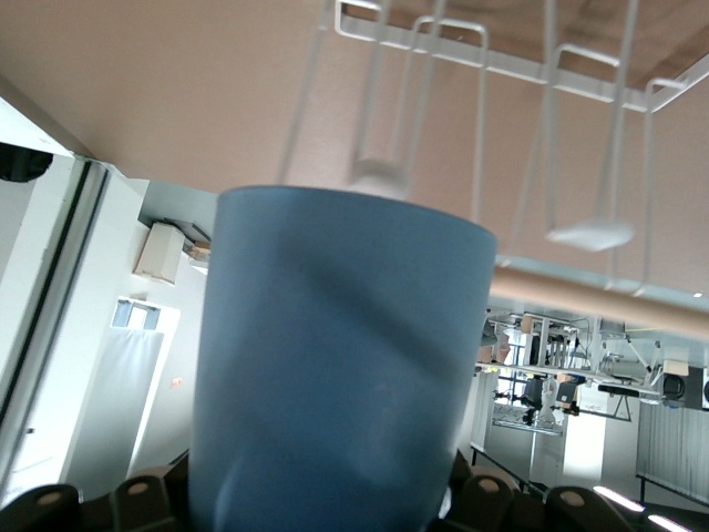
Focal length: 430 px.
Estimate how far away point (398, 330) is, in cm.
10.6
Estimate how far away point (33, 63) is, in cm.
40.3
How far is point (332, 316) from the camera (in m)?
0.100
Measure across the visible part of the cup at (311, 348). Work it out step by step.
Actual size ≈ 7.6 cm
Endpoints: (199, 337), (473, 366)
Size in pixels = √((473 − 199)² + (366 − 337)²) = 276 px
